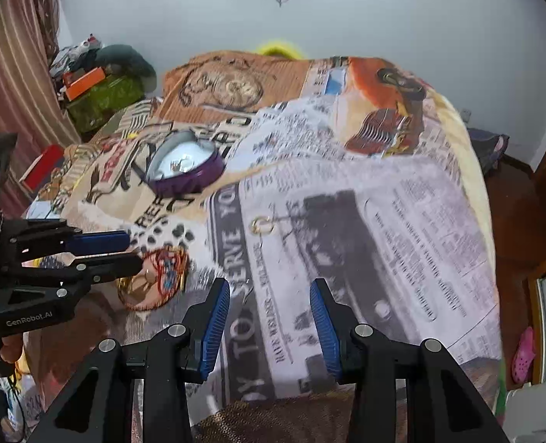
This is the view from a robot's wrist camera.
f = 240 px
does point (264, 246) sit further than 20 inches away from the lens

no

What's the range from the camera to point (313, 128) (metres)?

~0.313 metres

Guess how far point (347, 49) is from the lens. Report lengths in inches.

~39.9 inches

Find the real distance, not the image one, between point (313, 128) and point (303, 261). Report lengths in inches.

~8.3 inches

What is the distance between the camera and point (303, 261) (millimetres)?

~180 millimetres

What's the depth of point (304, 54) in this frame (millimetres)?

~1101 millimetres

